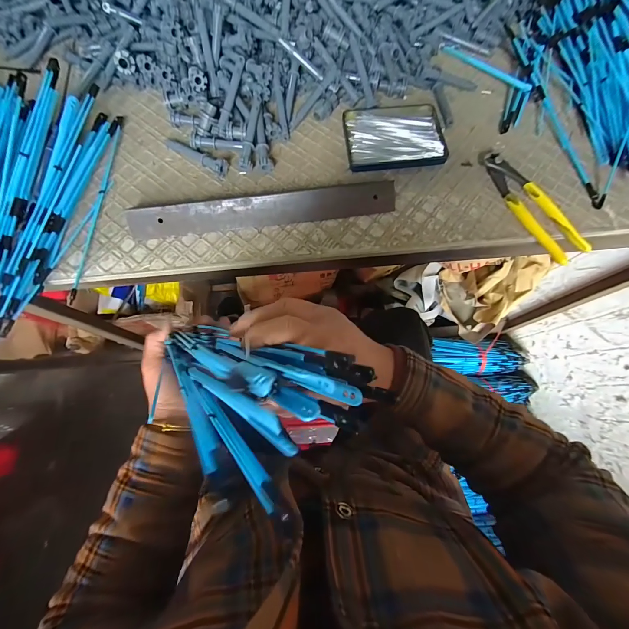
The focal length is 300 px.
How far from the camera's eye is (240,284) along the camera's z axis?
100.3 cm

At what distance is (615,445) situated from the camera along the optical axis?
2.215ft

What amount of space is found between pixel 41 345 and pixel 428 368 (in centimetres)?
117.8

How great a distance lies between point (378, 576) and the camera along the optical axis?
0.18 meters

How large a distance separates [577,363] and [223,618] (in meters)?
0.92

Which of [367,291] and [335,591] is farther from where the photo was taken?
[367,291]

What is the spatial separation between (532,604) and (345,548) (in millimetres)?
103

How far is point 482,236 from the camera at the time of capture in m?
0.38

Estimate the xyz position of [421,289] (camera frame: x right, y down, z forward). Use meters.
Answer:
(0.321, -0.076, 0.911)

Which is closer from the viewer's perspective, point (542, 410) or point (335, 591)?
point (335, 591)

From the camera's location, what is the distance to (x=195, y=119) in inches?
15.73

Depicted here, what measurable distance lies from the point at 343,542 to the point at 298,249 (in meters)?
0.28

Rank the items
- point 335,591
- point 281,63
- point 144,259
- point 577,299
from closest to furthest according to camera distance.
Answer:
point 335,591 → point 144,259 → point 281,63 → point 577,299

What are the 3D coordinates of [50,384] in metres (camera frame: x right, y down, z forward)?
(-0.903, 0.242, 1.044)

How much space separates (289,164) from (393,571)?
0.42m

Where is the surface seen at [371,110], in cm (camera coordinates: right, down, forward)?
(7.8, -27.8, 41.5)

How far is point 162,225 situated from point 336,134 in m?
0.26

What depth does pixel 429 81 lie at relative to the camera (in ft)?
1.42

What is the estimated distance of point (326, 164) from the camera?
404 millimetres

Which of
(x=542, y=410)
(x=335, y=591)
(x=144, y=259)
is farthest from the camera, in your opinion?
(x=542, y=410)

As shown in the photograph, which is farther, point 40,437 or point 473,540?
point 40,437

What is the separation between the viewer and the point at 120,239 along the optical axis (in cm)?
36.7

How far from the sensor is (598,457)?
715 millimetres
